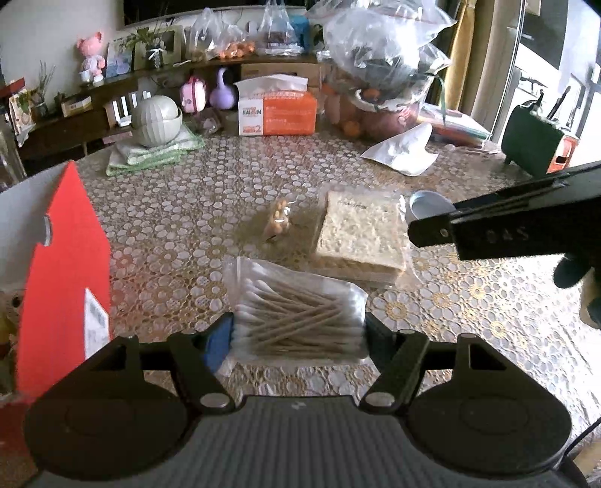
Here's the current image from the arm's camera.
distance from the spot at (160, 92) to the spot at (167, 192) (m) = 1.684
line length the spot at (439, 27) to the spot at (175, 181) (m) = 0.441
Euclidean the spot at (187, 24)–the spot at (160, 212) (m) = 1.708
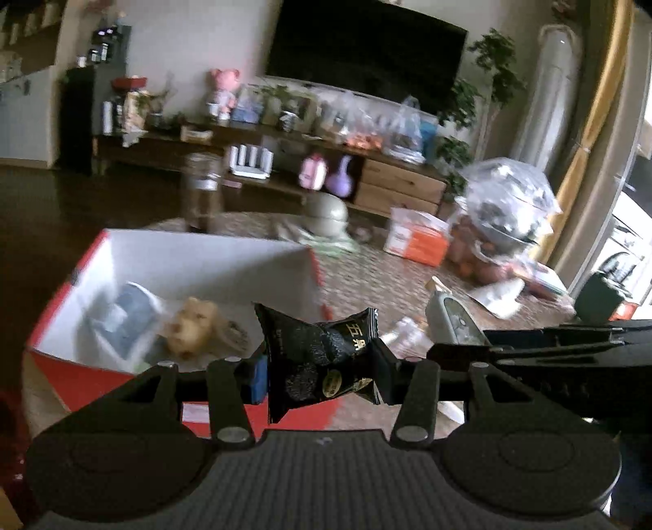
distance from the spot at (146, 281) to the spot at (330, 186) (m) = 1.559
line length the spot at (358, 50) to the spot at (205, 63) (m) = 1.071
Euclidean the spot at (406, 169)–the spot at (449, 416) (m) = 1.562
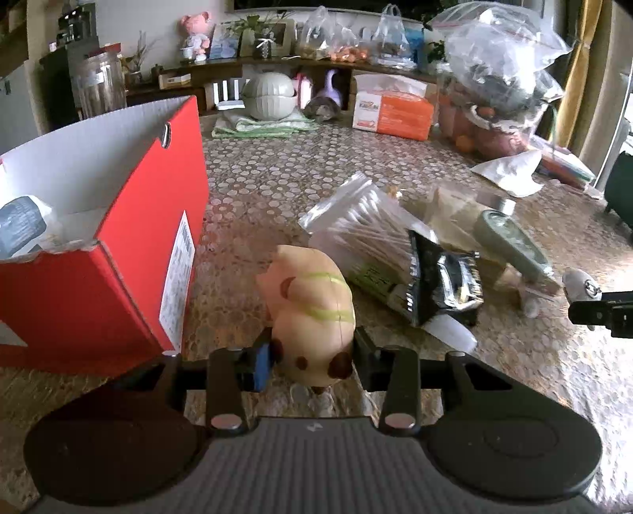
distance from the spot at (272, 38) to the spot at (371, 225) (m) = 1.857
line length the spot at (237, 209) to the spot at (465, 417) (m) = 0.263
Euclidean the spot at (135, 125)–the spot at (533, 260) (m) = 0.368
